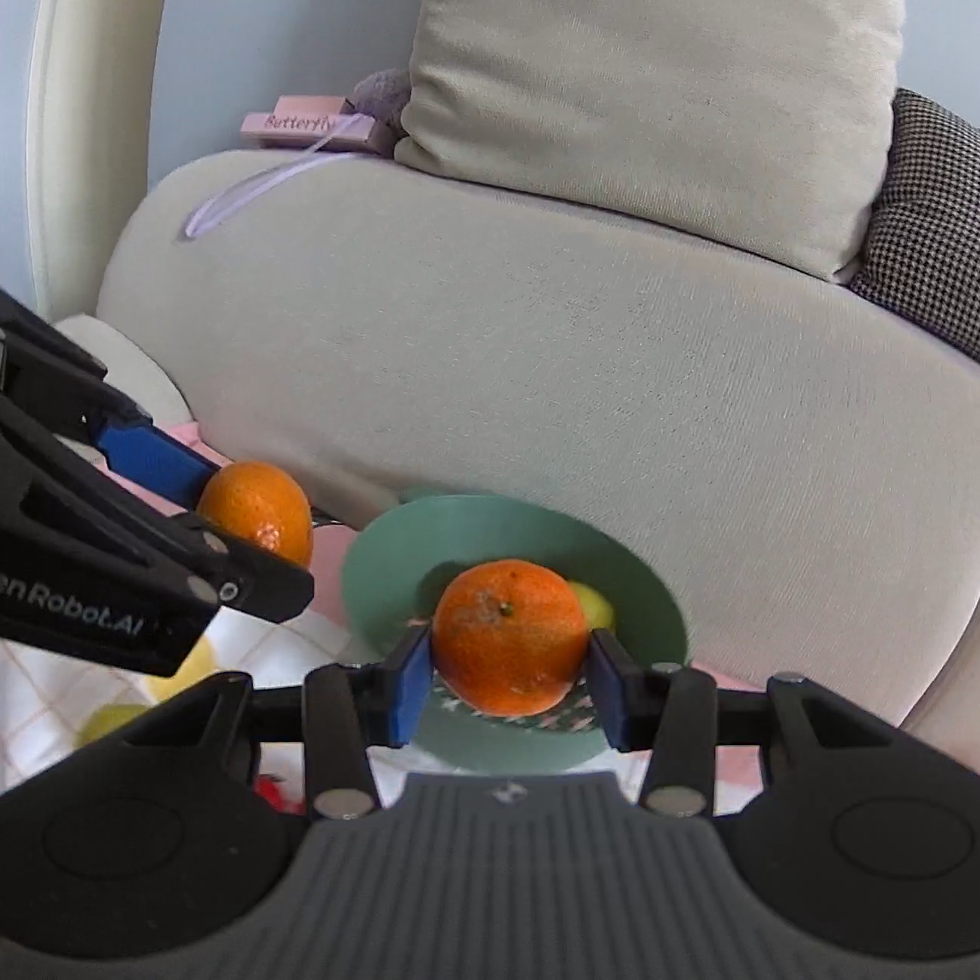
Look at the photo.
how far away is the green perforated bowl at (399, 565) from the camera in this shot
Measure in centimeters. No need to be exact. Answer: I'd estimate 36 cm.
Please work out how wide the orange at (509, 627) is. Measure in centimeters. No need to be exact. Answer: About 4 cm across.
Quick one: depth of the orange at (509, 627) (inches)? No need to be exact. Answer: It's about 5 in away.
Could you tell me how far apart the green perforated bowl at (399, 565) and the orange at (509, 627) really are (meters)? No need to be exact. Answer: Estimated: 0.24 m.
